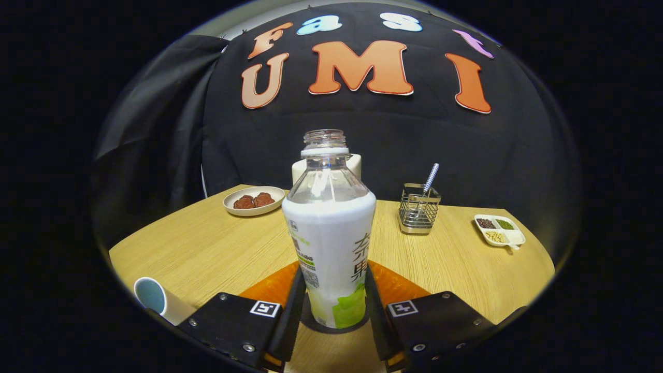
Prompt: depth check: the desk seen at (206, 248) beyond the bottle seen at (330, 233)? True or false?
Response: true

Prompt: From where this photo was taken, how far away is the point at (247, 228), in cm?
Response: around 34.7 centimetres

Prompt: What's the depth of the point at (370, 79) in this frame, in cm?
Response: around 41.6 centimetres

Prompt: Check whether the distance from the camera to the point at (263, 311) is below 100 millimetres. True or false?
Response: true

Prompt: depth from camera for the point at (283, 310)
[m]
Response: around 0.069 metres

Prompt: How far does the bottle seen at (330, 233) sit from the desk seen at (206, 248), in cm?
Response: around 35.9 centimetres

